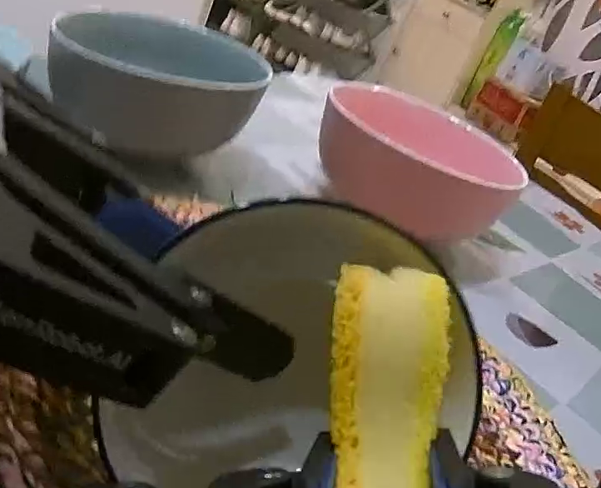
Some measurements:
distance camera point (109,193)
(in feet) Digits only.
0.6
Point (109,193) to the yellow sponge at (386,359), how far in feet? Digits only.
0.3
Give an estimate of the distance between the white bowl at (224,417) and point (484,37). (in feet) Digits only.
8.9
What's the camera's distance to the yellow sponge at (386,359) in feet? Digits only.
0.4
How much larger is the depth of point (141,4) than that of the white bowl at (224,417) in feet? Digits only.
4.9
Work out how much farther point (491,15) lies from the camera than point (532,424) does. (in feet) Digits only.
7.2
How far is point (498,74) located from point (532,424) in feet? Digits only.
8.3
